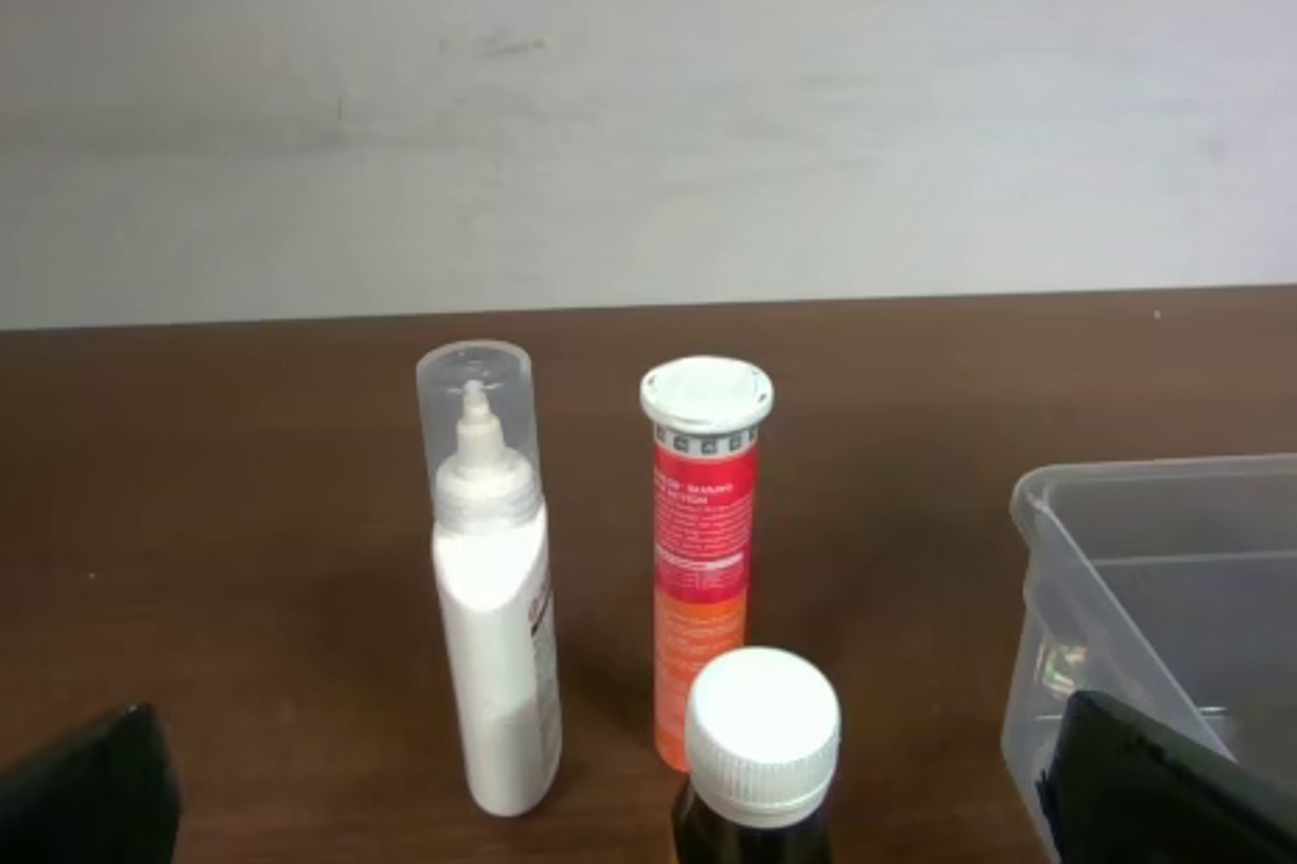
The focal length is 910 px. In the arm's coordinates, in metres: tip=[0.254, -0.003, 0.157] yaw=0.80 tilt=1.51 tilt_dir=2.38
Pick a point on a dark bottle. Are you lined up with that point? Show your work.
Dark bottle: at (764, 714)
Going straight down, the gripper lands: below the image
Offset right in the image ~ 0.026 m
Offset up in the image ~ 0.059 m
Image right, in the arm's axes = (cos(yaw), sin(yaw)) = (cos(0.80), sin(0.80)) = (0.697, 0.717)
Image up, in the arm's axes = (-sin(yaw), cos(yaw)) = (-0.717, 0.697)
Move = offset right * image right + offset up * image up = 0.026 * (0.697, 0.717) + 0.059 * (-0.717, 0.697) = (-0.024, 0.060) m
New position = tip + move = (0.254, -0.003) + (-0.024, 0.060) = (0.230, 0.057) m
Length of the move = sqrt((-0.024)**2 + 0.060**2) = 0.065 m
Lined up (within 0.02 m)? 0.065 >= 0.02, so no
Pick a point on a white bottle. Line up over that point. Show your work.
White bottle: at (490, 535)
Going straight down, the gripper lands: below the image
Offset right in the image ~ -0.036 m
Offset up in the image ~ 0.131 m
Image right, in the arm's axes = (cos(yaw), sin(yaw)) = (cos(0.80), sin(0.80)) = (0.697, 0.717)
Image up, in the arm's axes = (-sin(yaw), cos(yaw)) = (-0.717, 0.697)
Move = offset right * image right + offset up * image up = -0.036 * (0.697, 0.717) + 0.131 * (-0.717, 0.697) = (-0.119, 0.065) m
New position = tip + move = (0.254, -0.003) + (-0.119, 0.065) = (0.135, 0.062) m
Length of the move = sqrt((-0.119)**2 + 0.065**2) = 0.136 m
Lined up before moving (within 0.02 m)? 0.136 >= 0.02, so no
